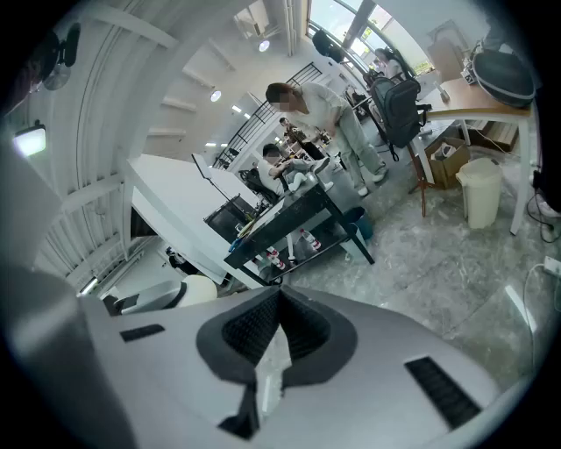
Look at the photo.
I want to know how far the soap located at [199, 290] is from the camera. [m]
0.124 m.

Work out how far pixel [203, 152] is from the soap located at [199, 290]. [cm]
809.7 cm.

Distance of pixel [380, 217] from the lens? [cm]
125.2 cm.

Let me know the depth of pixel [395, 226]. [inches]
40.6 in.

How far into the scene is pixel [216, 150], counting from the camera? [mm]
6307 mm.

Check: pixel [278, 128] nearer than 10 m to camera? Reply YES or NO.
YES.

